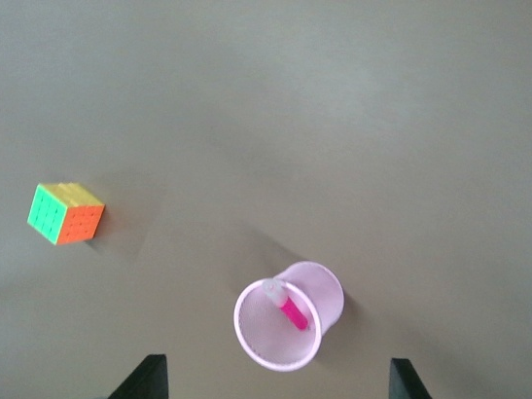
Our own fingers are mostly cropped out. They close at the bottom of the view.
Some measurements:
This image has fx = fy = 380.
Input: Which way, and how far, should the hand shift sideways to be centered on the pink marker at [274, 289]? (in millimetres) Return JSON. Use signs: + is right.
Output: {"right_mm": -15}
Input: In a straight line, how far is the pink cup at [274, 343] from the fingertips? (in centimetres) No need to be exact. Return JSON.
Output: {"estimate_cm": 24}
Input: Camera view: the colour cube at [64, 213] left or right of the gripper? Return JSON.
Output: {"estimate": "left"}
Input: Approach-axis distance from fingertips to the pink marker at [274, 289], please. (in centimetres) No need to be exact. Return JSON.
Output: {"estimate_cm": 18}
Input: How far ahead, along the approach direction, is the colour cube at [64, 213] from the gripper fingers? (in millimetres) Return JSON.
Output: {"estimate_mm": 324}
